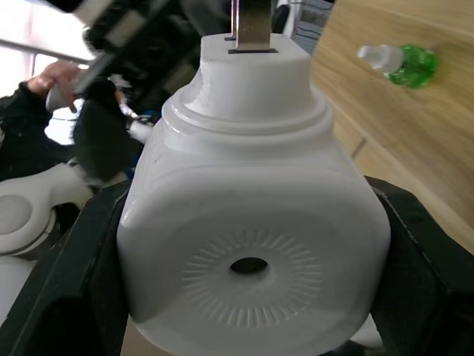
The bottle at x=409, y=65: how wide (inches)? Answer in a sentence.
I'd estimate 1.6 in.
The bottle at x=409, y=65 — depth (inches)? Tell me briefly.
About 15.2 in.
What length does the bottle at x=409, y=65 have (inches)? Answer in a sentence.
I make the bottle at x=409, y=65 about 3.6 in.
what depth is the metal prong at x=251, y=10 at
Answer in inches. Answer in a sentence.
I'd estimate 2.8 in.
